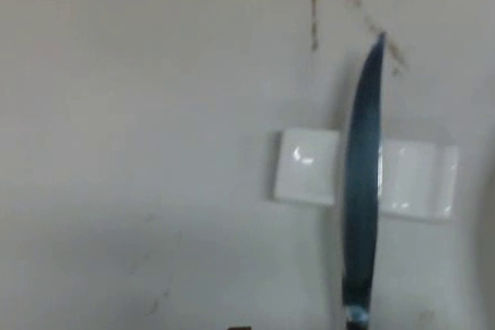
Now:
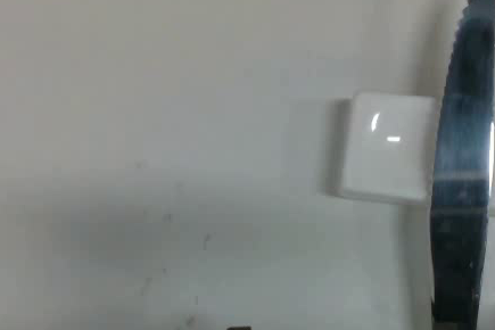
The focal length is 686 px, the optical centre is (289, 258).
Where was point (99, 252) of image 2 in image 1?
[95, 244]
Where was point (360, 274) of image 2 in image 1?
[291, 261]
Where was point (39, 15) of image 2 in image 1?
[51, 65]
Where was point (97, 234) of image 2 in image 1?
[94, 231]
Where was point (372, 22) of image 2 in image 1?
[301, 74]
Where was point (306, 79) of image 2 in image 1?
[252, 115]
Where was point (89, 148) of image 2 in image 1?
[88, 165]
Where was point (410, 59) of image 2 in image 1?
[328, 102]
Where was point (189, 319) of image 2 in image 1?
[163, 295]
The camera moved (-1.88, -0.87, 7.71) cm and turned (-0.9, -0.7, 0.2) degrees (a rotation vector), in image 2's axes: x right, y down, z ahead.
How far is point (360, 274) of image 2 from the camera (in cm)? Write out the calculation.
In image 1: (291, 261)
Lens distortion: small
Without the rotation = (291, 261) rotated by (0.9, 0.7, -0.2) degrees = (299, 250)
Shift in x = 299 - 360 = -61 px
Pixels from centre = 299 - 289 = 10 px
Depth = (focal length * move right - pixels from centre * move ahead) / shift = (686 * (-1.88) - 10 * 7.71) / (-61) = (-1289.68 - 77.1) / (-61) = -1366.78 / (-61) = 22.4 cm
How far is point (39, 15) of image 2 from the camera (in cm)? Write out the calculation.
In image 1: (51, 65)
Lens distortion: small
Without the rotation = (51, 65) rotated by (0.9, 0.7, -0.2) degrees = (59, 55)
Shift in y = 55 - 15 = 40 px
Pixels from centre = 55 - 258 = -203 px
Depth = (focal length * move down - pixels from centre * move ahead) / shift = (686 * (-0.87) - (-203) * 7.71) / 40 = (-596.82 - (-1565.13)) / 40 = 968.31 / 40 = 24.2 cm
